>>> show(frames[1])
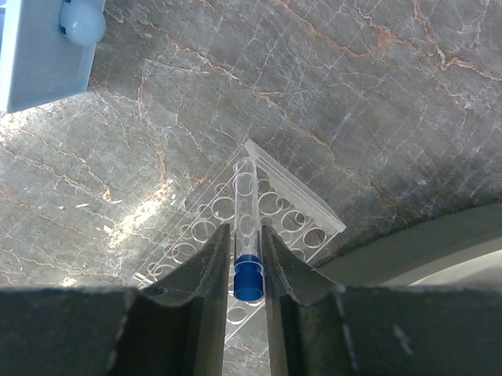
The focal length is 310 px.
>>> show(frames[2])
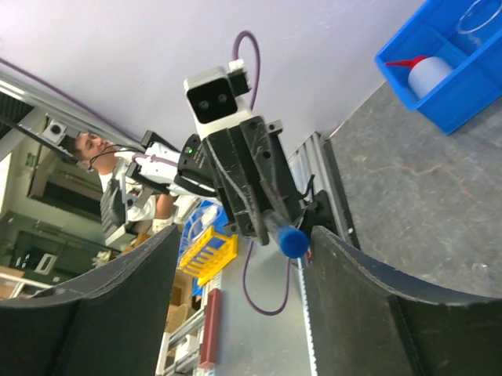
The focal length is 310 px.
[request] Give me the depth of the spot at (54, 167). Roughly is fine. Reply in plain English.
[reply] The spot at (54, 167) lies at roughly 4183 millimeters from the camera.
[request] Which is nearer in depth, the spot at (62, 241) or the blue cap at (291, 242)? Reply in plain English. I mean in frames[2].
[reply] From the camera's viewpoint, the closer of the spot at (62, 241) and the blue cap at (291, 242) is the blue cap at (291, 242).
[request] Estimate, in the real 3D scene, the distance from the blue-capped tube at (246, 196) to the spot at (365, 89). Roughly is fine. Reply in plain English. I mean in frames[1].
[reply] Taking depth into account, the blue-capped tube at (246, 196) and the spot at (365, 89) are 106 millimeters apart.
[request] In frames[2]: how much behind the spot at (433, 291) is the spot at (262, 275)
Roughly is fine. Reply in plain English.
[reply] Compared with the spot at (433, 291), the spot at (262, 275) is farther from the lens by 676 millimeters.
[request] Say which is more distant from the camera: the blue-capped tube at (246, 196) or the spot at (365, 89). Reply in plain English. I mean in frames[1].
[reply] Of the blue-capped tube at (246, 196) and the spot at (365, 89), the one with the larger depth is the spot at (365, 89).
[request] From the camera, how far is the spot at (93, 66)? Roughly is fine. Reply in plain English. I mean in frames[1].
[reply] The camera's distance to the spot at (93, 66) comes out to 169 millimeters.
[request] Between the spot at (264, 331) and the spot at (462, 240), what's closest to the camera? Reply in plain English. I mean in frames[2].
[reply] Between the spot at (462, 240) and the spot at (264, 331), the nearer to the camera turns out to be the spot at (462, 240).
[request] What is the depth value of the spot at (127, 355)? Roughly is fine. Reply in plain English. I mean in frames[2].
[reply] Measured from the camera, the spot at (127, 355) is 69 millimeters away.
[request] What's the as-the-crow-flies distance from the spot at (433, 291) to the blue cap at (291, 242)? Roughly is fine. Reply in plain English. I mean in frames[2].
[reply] The vector from the spot at (433, 291) to the blue cap at (291, 242) has a length of 80 millimeters.
